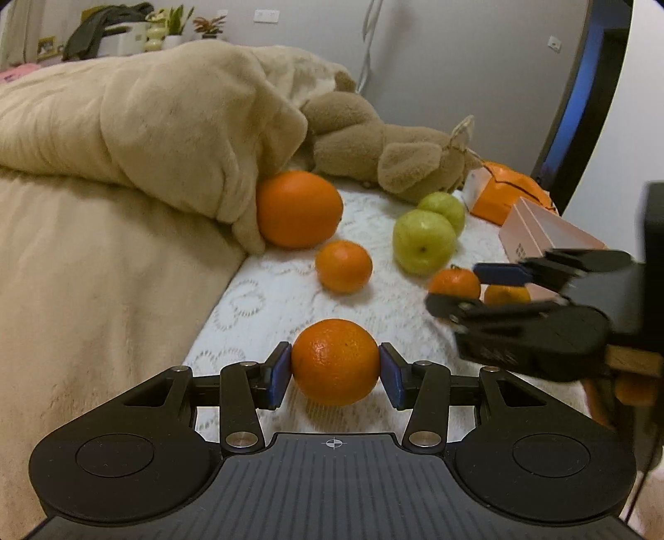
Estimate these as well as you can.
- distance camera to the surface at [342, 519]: 3.9 centimeters
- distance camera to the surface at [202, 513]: 3.8 centimeters
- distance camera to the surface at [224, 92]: 18.4 centimeters
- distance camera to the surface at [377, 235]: 32.2 centimeters
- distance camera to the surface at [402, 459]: 5.4 centimeters
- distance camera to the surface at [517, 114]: 151.5 centimeters
